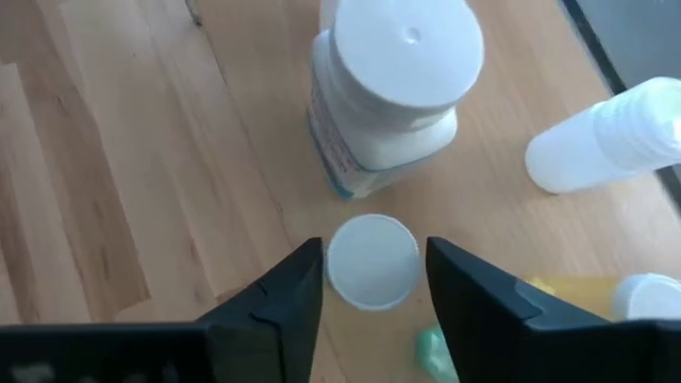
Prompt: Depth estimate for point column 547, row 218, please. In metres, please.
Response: 0.172 metres

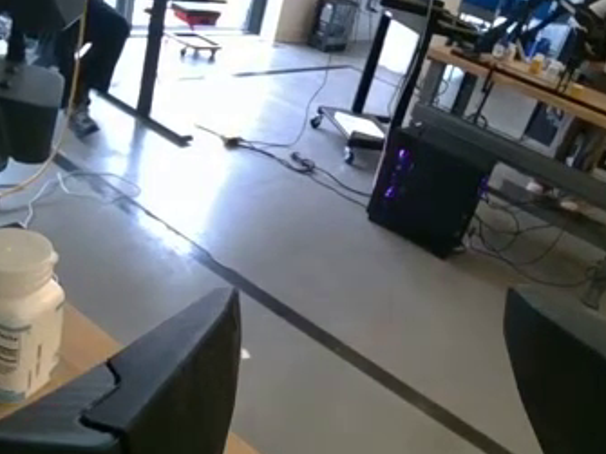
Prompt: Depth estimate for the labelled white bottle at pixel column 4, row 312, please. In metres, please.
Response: 0.291 metres

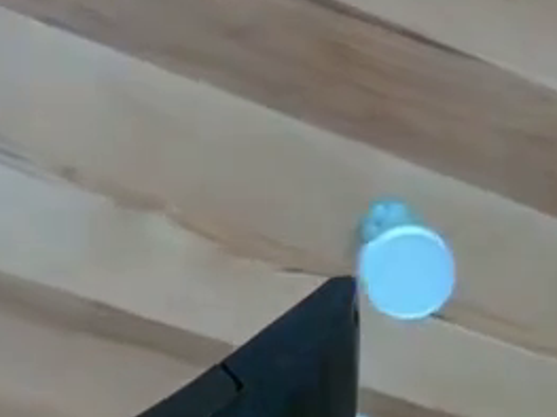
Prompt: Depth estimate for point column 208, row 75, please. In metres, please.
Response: 0.248 metres

